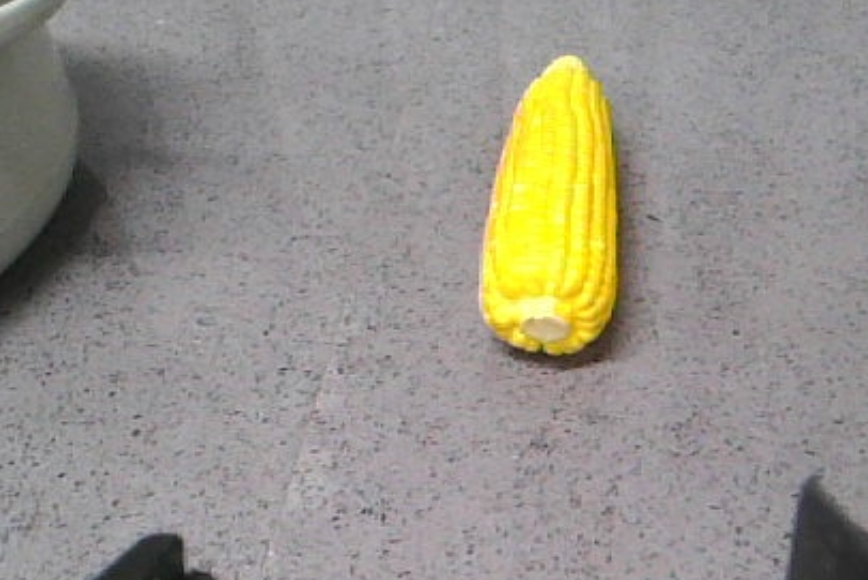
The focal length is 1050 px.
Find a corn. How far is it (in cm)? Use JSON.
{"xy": [548, 290], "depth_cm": 37.5}
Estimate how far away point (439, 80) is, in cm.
55.1
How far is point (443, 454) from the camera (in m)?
0.371
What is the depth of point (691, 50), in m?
0.560
